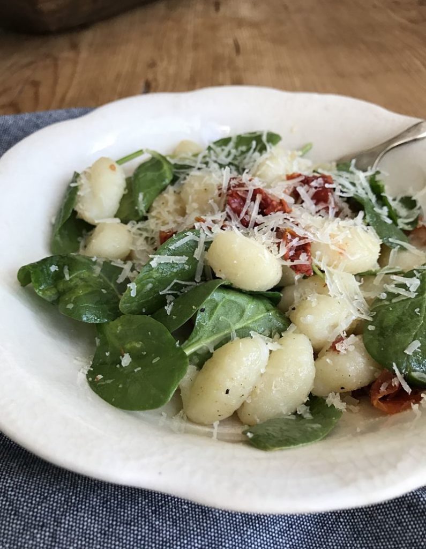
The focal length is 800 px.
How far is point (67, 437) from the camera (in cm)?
21.8
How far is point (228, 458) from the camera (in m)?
0.217
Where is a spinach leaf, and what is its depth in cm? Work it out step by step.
Pixel: (76, 285)
Endpoints: (20, 269), (118, 298)
Size in the image = √((118 − 20)² + (298 − 269)²) = 102 px
Physical size ≈ 3.5 cm
Distance = focal length × physical size / size in the image = 800 × 3.5 / 102 = 27.5 cm
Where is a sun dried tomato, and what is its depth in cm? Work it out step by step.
Pixel: (241, 201)
Endpoints: (226, 194), (290, 210)
Size in the image = √((290 − 226)² + (210 − 194)²) = 66 px
Physical size ≈ 2.3 cm
Distance = focal length × physical size / size in the image = 800 × 2.3 / 66 = 27.9 cm
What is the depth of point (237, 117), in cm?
34.8
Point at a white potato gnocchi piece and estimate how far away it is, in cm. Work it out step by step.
Pixel: (282, 381)
Endpoints: (253, 424), (308, 339)
Size in the image = √((308 − 253)² + (424 − 339)²) = 101 px
Physical size ≈ 3.1 cm
Distance = focal length × physical size / size in the image = 800 × 3.1 / 101 = 24.6 cm
